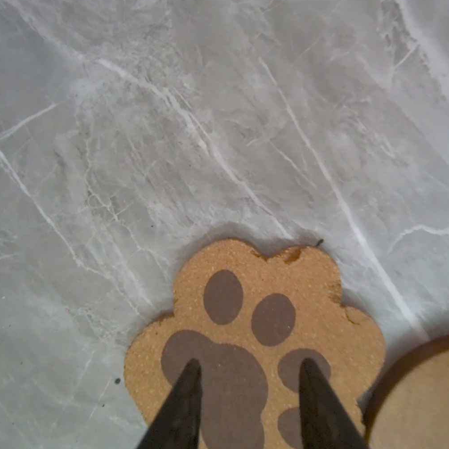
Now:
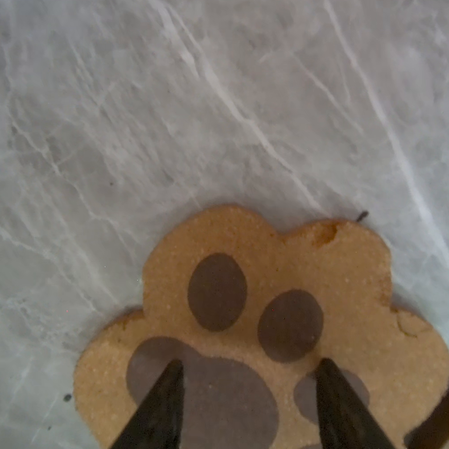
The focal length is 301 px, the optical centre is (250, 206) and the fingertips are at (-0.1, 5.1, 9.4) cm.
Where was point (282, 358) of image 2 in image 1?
[268, 343]
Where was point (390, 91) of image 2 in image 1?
[332, 160]
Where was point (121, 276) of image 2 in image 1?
[158, 289]
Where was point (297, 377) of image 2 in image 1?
[279, 356]
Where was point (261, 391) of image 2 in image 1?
[255, 367]
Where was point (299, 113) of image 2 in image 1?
[274, 176]
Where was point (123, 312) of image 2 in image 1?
[158, 315]
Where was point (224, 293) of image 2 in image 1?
[228, 297]
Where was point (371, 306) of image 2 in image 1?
[327, 304]
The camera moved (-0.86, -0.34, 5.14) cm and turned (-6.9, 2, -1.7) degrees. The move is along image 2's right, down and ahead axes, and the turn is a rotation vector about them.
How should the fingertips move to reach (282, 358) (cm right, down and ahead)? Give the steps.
Same point in image 1: (268, 343)
Lens distortion: small
With the camera's turn undone = (268, 343) rotated by (6.9, -2, 1.7) degrees = (254, 301)
Disparity in y = 301 - 358 = -57 px
Pixels from centre = 301 - 206 = 95 px
Depth = (focal length × move down - pixels from centre × move ahead) / disparity = (301 × (-0.34) - 95 × 5.14) / (-57) = (-102.34 - 488.3) / (-57) = -590.64 / (-57) = 10.4 cm
Right of the camera ≈ 1.1 cm
Down from the camera ≈ 4.9 cm
Offset = (right, down, depth) - fingertips = (1.1, 4.9, 10.4) - (-0.1, 5.1, 9.4) = (1.2, -0.2, 1.0) cm
Is that point where the fingertips would close? maybe
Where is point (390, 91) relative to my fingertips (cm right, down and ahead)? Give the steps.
Same point in image 1: (332, 160)
Lens distortion: small
With the camera's turn undone = (332, 160) rotated by (6.9, -2, 1.7) degrees = (325, 125)
Disparity in x = 325 - 390 = -65 px
Pixels from centre = 325 - 250 = 75 px
Depth = (focal length × move right - pixels from centre × move ahead) / disparity = (301 × (-0.86) - 75 × 5.14) / (-65) = (-258.86 - 385.5) / (-65) = -644.36 / (-65) = 9.9 cm
Right of the camera ≈ 4.6 cm
Down from the camera ≈ -3.6 cm
Offset = (right, down, depth) - fingertips = (4.6, -3.6, 9.9) - (-0.1, 5.1, 9.4) = (4.7, -8.7, 0.5) cm
Is that point where the fingertips would close? no
